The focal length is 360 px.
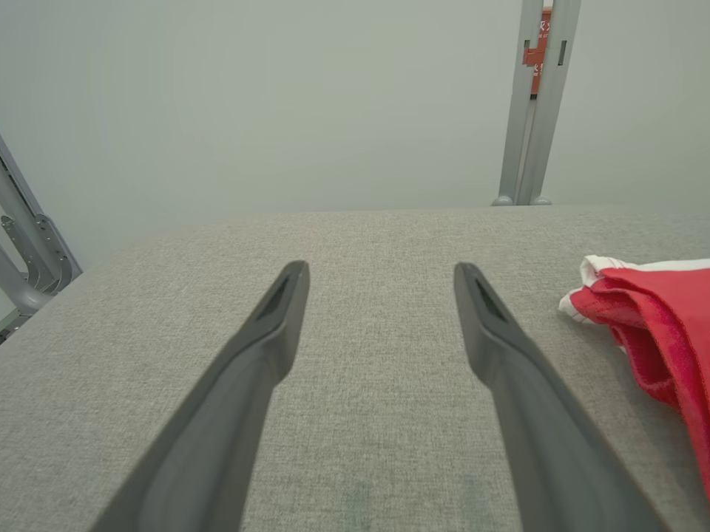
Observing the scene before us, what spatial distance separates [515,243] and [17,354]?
40.2 cm

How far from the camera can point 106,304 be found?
302mm

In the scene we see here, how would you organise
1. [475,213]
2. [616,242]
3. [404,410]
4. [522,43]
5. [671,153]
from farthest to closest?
[671,153], [522,43], [475,213], [616,242], [404,410]

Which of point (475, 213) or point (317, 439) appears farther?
point (475, 213)

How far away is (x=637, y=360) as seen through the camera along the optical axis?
0.17m

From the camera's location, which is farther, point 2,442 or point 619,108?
point 619,108

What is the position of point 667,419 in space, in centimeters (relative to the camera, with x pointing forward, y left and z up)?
(16.6, -15.3, -7.6)

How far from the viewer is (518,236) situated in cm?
31.4

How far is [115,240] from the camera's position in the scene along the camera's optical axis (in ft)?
2.73

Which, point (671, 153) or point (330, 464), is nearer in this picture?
point (330, 464)

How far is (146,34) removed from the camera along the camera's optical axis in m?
0.57

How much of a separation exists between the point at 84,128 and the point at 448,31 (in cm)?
68.4

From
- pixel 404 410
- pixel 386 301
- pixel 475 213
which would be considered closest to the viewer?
pixel 404 410

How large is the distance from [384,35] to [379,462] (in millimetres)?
584

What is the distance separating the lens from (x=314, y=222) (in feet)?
1.25

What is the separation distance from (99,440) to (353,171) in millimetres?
568

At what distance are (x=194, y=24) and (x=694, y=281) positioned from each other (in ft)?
2.30

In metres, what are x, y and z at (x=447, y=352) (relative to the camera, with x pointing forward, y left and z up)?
(0.215, -0.056, -0.052)

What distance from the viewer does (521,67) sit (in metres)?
0.54

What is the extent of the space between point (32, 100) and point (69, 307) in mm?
603

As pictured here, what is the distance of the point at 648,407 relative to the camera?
17.3cm

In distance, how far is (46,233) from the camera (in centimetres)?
82.5

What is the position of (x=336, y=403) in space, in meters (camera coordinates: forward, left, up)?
(0.198, 0.010, -0.074)
